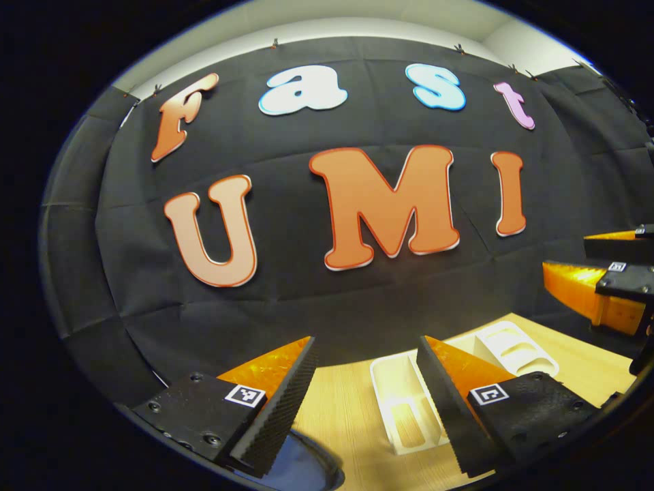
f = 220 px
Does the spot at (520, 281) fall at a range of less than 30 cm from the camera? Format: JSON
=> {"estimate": false}
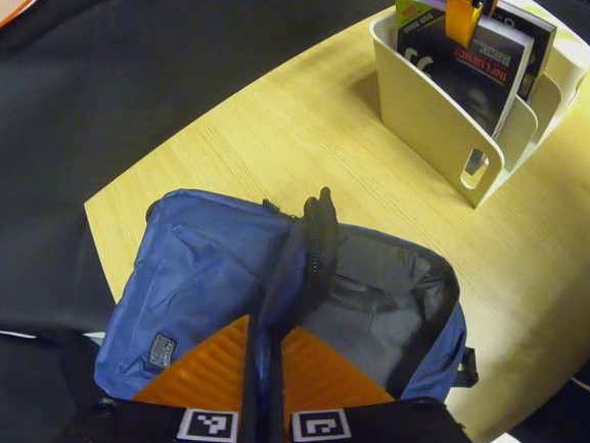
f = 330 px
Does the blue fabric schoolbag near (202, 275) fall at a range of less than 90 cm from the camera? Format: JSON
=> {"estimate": true}
